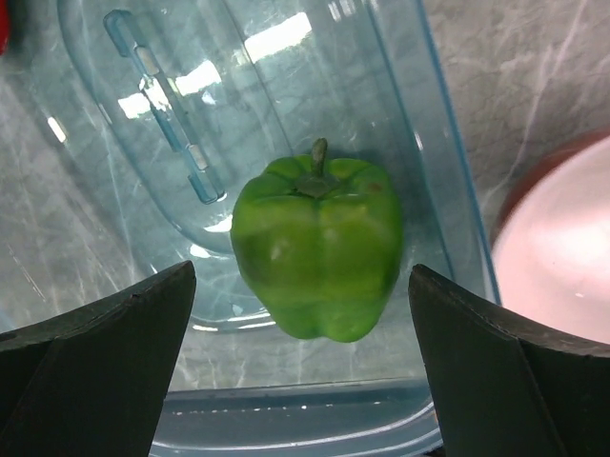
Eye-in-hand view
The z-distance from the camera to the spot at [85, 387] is 0.081 m.
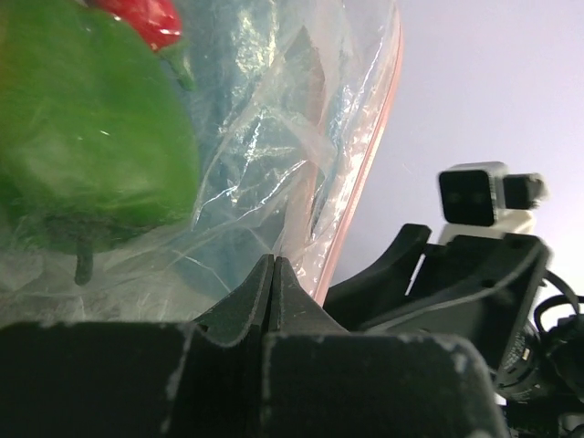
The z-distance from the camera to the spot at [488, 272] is 0.185 m.
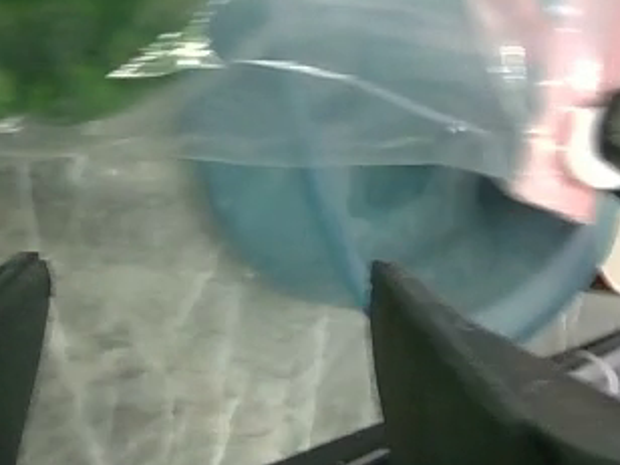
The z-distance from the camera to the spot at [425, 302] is 0.122 m.
